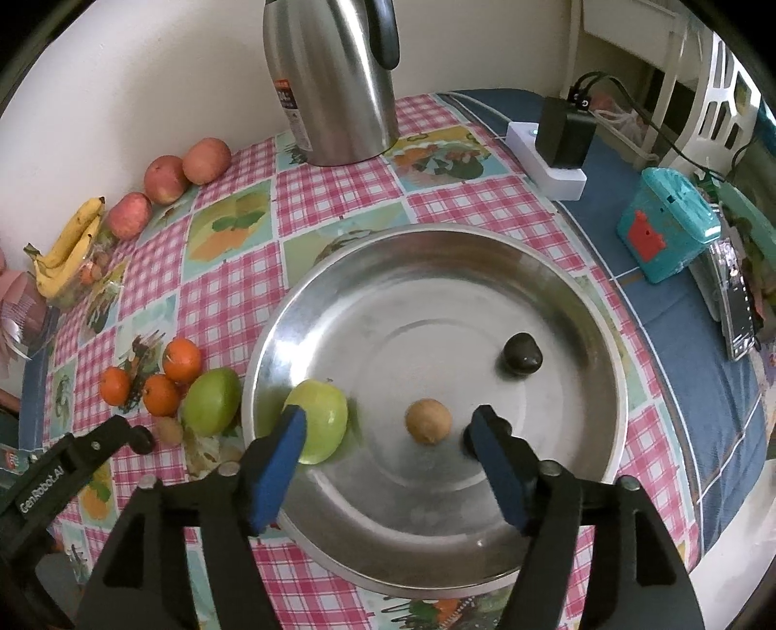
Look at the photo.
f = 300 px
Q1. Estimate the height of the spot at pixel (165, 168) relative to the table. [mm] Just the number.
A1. 54

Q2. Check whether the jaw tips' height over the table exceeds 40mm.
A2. Yep.

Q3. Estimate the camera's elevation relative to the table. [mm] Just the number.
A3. 189

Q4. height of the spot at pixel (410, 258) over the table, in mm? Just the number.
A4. 16

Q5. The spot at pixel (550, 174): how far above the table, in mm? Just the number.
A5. 25

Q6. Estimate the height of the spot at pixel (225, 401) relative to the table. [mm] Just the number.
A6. 23

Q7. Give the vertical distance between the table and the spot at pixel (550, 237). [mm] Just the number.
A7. 0

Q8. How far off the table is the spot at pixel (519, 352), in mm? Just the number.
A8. 18

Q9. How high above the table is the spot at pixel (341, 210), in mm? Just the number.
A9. 0

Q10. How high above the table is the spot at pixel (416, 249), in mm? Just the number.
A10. 21

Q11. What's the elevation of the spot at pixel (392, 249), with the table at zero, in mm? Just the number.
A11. 24

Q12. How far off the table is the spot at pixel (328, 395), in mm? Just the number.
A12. 32

